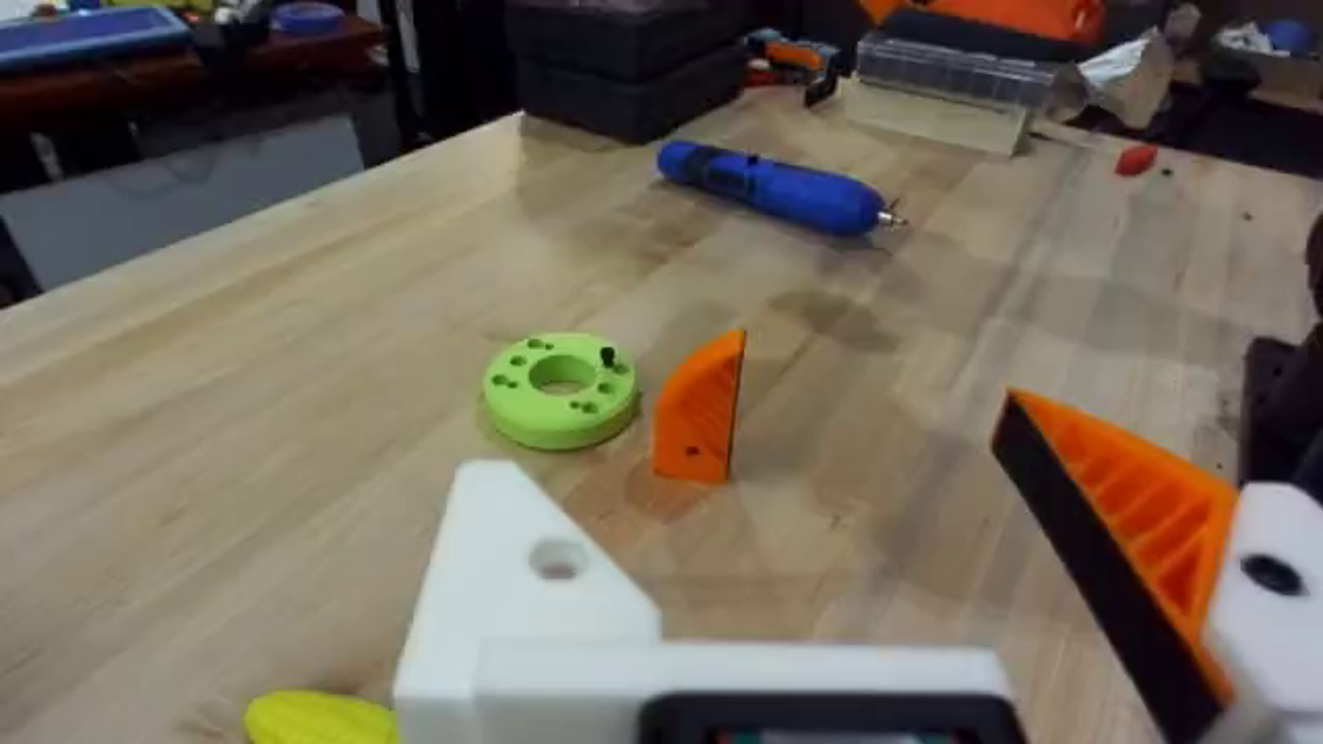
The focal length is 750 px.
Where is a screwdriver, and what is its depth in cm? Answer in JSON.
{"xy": [776, 187], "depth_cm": 62.5}
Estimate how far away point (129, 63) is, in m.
1.263
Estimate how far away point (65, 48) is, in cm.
121.4
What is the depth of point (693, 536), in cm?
37.2
